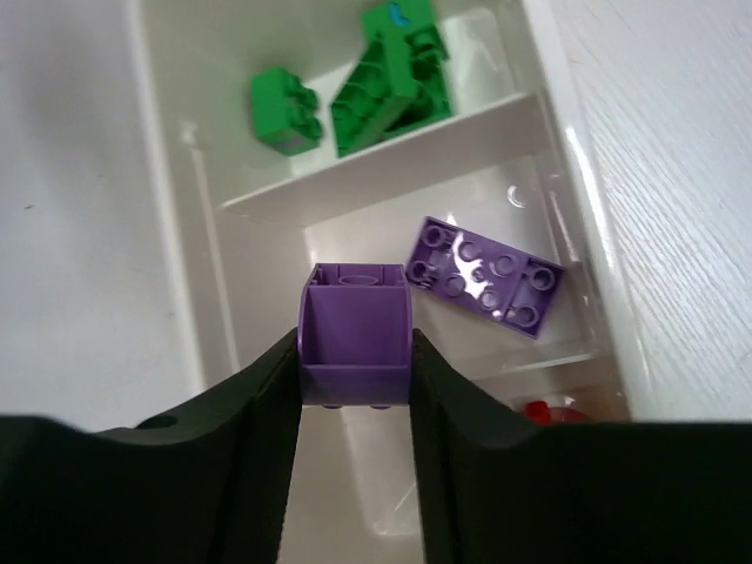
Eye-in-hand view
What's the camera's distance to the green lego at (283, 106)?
approx. 220 mm
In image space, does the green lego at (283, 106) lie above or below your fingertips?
above
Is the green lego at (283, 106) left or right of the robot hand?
left
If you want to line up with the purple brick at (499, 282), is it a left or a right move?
right
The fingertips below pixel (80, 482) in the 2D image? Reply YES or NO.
NO
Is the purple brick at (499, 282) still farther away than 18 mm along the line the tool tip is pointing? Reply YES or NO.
YES
